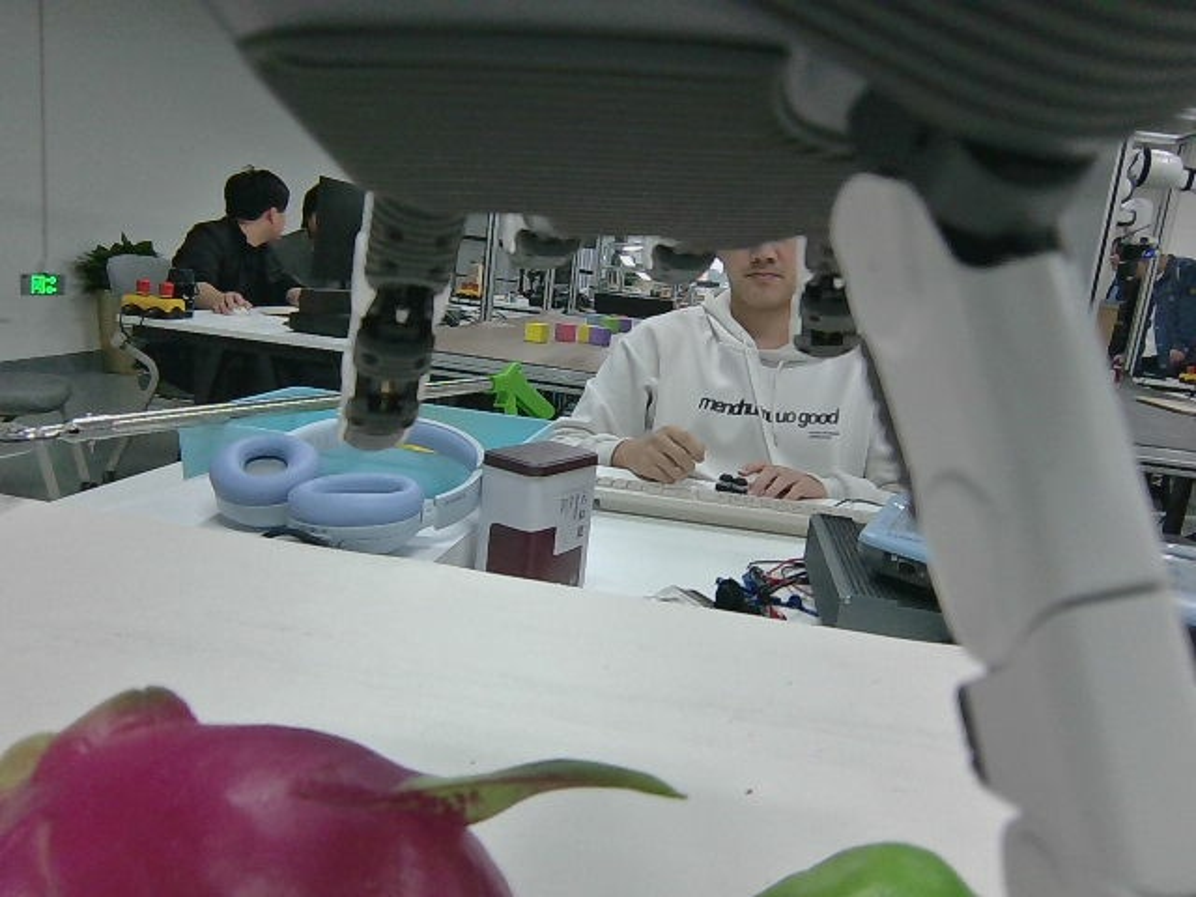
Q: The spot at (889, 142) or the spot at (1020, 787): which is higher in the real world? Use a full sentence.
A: The one that's higher is the spot at (889, 142).
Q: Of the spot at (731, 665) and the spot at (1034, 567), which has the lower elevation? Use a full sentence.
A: The one that's lower is the spot at (731, 665).
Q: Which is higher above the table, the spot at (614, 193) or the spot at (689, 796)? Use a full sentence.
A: Of the spot at (614, 193) and the spot at (689, 796), the spot at (614, 193) is higher.
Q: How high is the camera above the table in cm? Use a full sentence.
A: The camera is 19.6 centimetres above the table.
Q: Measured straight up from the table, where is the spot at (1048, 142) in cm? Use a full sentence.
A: Relative to the table, the height of the spot at (1048, 142) is 21.1 centimetres.
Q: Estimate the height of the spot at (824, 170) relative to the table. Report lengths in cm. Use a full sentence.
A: The spot at (824, 170) is 21.1 centimetres above the table.
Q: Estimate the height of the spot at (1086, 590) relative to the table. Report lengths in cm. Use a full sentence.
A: Measured up from the table, the spot at (1086, 590) is at 17.8 centimetres.
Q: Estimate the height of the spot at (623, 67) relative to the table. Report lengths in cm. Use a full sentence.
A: Relative to the table, the height of the spot at (623, 67) is 21.6 centimetres.
